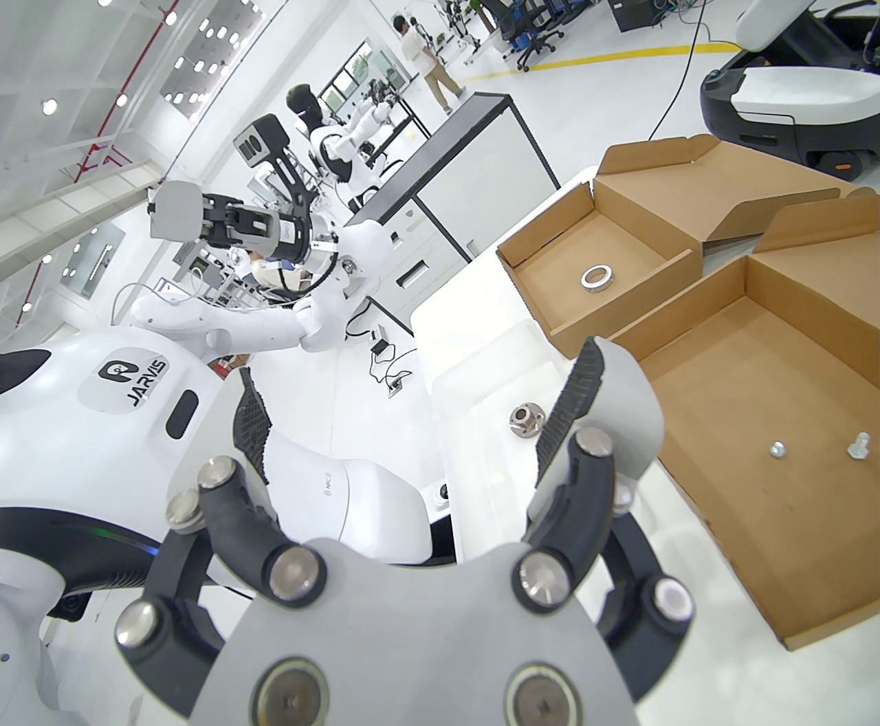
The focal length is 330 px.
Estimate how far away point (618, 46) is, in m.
2.635
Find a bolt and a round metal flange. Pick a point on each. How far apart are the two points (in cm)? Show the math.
Bolt: at (218, 469), depth ≈ 7.8 cm
Round metal flange: at (594, 286), depth ≈ 54.8 cm
Difference across the image ≈ 36.5 cm
Depth difference = 54.8 - 7.8 = 47.0 cm
Total distance = √(difference across the image² + depth difference²) = √(36.5² + 47.0²) = 59.5 cm
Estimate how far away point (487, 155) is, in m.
0.909
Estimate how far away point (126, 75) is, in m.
4.290
